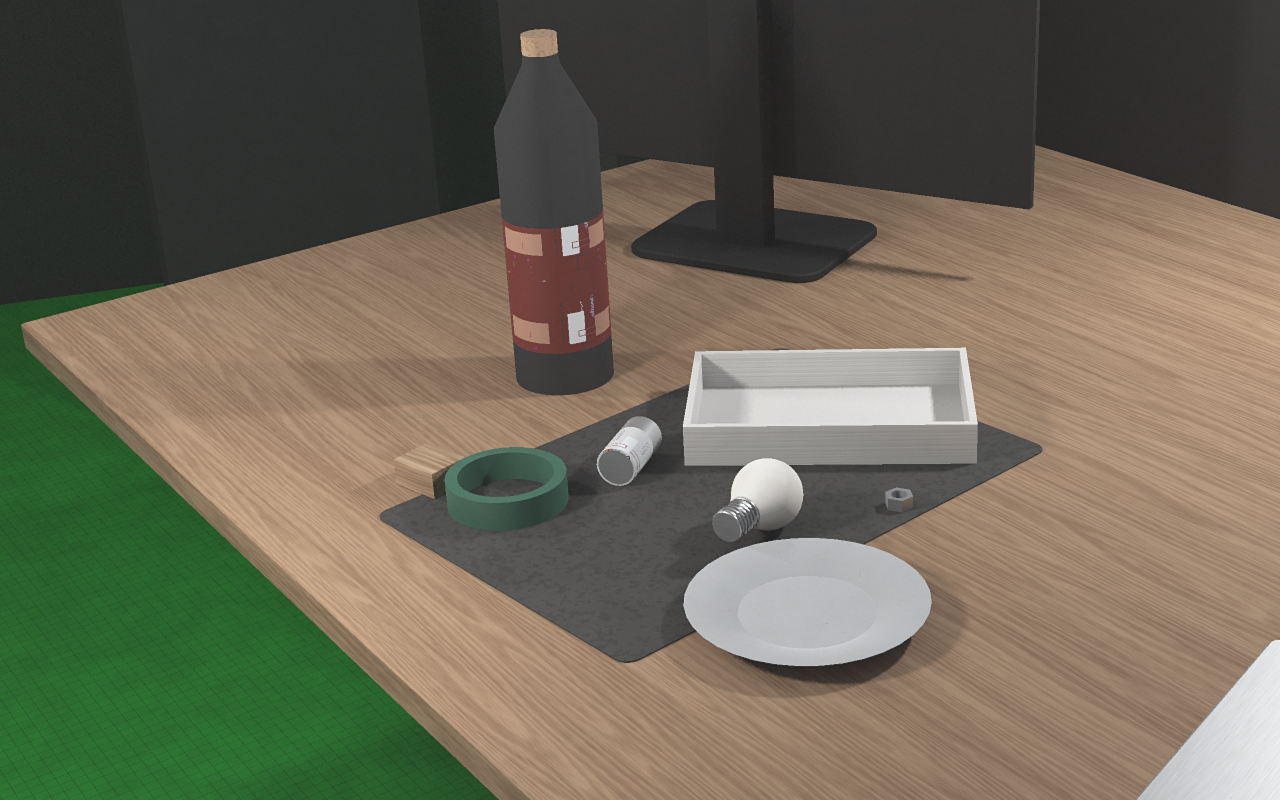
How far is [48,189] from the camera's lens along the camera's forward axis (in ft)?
12.646

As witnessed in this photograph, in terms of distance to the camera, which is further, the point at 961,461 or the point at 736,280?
the point at 736,280

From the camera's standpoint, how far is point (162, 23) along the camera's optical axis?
293.8 cm

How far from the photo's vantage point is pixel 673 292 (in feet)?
6.181

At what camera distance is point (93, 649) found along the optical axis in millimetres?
2679

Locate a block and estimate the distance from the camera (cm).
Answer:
(425, 469), 150.8 cm

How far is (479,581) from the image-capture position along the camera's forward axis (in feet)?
4.563

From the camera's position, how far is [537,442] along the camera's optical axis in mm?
1595

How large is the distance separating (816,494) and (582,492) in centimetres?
18.4

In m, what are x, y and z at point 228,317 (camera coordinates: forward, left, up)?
(1.889, 0.407, 0.082)

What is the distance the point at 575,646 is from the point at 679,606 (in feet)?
0.277

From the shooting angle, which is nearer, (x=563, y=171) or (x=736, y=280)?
(x=563, y=171)

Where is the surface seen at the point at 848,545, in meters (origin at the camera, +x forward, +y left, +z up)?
(1.379, -0.150, -0.105)

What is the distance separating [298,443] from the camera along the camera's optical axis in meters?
1.619

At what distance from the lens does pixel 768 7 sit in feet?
6.140

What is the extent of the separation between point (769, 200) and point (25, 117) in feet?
7.580

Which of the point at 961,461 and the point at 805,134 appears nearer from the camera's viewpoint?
the point at 961,461

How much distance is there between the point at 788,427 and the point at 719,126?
508 mm
